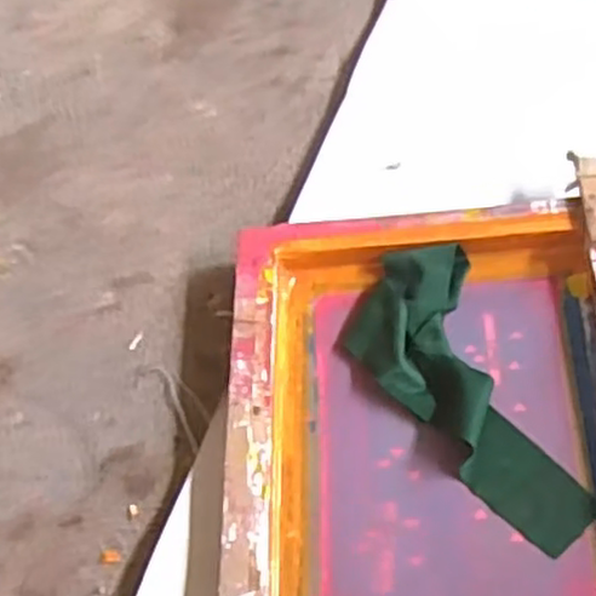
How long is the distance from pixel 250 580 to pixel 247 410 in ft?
0.49

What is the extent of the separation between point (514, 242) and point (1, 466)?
1.690ft

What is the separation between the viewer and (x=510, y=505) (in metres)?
0.65

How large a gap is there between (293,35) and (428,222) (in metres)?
0.37

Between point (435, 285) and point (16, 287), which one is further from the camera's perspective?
point (16, 287)

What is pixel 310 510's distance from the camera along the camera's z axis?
0.68 meters

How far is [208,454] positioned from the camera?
72.0 cm

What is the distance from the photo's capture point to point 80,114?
3.183ft

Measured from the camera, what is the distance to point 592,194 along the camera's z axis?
754 mm

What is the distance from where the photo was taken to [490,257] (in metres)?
0.77

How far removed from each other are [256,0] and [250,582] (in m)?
0.73

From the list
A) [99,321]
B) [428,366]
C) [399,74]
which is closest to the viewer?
[428,366]

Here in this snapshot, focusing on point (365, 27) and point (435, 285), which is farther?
point (365, 27)

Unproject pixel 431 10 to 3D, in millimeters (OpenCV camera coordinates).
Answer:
(158, -334, 976)

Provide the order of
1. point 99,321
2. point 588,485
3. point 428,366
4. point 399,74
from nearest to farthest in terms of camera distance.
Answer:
point 588,485 < point 428,366 < point 99,321 < point 399,74

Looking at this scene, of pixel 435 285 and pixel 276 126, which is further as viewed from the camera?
pixel 276 126

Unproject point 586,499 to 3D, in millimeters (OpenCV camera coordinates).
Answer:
(237, 165, 638)

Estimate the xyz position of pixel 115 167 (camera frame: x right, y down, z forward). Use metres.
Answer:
(-0.194, -0.138, 0.923)

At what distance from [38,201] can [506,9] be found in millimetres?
563

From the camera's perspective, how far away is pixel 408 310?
0.74m

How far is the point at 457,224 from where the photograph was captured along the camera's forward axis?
750 mm

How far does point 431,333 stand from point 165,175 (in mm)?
358

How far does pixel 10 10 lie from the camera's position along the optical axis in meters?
1.12
